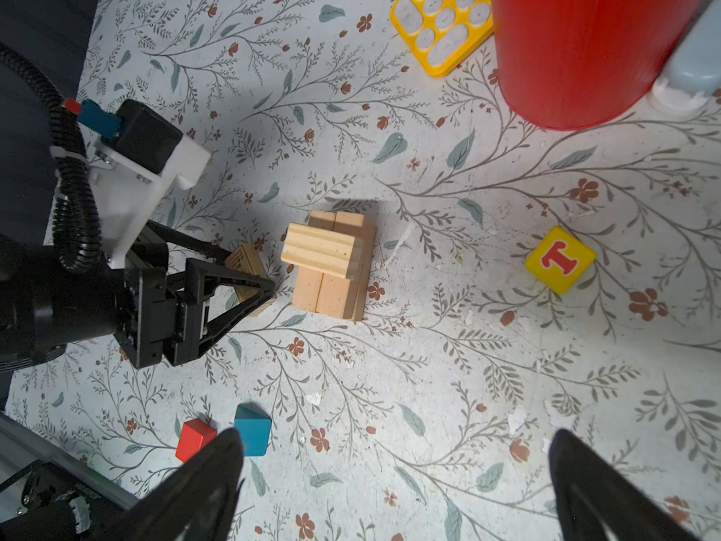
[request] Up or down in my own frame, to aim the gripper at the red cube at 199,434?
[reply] down
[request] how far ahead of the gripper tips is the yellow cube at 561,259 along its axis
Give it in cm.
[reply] roughly 10.8 cm
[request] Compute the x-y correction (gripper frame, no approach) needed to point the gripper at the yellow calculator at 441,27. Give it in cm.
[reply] right by 3.9 cm, up by 13.8 cm
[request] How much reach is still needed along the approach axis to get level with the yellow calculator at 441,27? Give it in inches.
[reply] roughly 9.4 in
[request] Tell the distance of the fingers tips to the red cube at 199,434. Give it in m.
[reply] roughly 0.277 m
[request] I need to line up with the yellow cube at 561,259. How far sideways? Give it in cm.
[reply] right by 10.2 cm
